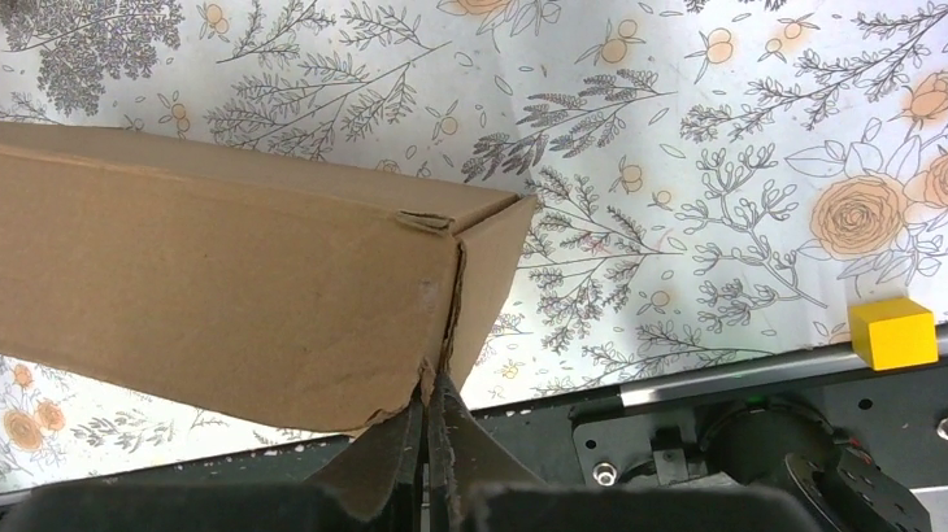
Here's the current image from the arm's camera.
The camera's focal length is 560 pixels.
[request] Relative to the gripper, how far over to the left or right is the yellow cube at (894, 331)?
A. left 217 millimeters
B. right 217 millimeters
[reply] B. right 217 millimeters
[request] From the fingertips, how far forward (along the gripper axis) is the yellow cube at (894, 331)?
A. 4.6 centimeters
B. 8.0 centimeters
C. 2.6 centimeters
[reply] B. 8.0 centimeters
